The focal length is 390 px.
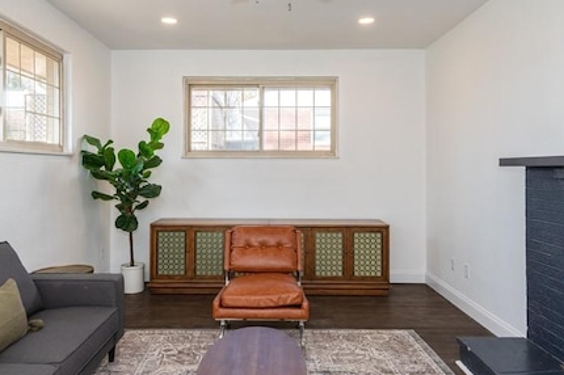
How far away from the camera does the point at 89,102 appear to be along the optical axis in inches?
164

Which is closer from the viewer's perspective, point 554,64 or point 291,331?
point 554,64

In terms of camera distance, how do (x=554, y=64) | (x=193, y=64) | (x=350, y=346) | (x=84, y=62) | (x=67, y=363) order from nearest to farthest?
(x=67, y=363), (x=554, y=64), (x=350, y=346), (x=84, y=62), (x=193, y=64)

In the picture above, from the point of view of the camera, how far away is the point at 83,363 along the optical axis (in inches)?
84.6

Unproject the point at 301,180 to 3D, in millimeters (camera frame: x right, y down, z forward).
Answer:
(231, -96, 4865)

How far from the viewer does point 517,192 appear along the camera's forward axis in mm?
3068

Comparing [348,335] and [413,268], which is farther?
[413,268]

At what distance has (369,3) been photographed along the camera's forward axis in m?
3.40

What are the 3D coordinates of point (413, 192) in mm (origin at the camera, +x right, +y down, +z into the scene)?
(1618, 48, 4912)

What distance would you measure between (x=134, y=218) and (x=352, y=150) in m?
2.68

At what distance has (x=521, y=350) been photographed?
2.54 meters

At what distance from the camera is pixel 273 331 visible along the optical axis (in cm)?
243

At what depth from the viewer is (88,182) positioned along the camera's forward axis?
13.5ft

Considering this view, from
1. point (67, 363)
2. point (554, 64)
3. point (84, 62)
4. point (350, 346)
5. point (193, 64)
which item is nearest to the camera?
point (67, 363)

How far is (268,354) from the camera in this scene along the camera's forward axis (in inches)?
83.1

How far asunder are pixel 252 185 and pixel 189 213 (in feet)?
2.78

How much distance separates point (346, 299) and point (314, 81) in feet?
8.54

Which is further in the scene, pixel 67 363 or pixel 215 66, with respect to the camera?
pixel 215 66

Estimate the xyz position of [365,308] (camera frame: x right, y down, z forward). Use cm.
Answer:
(83, 121, 403)

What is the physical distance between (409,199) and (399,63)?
1.68 m

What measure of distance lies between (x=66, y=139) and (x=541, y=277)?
4.06m

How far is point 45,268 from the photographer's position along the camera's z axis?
329 cm

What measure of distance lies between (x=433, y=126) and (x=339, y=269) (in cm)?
199
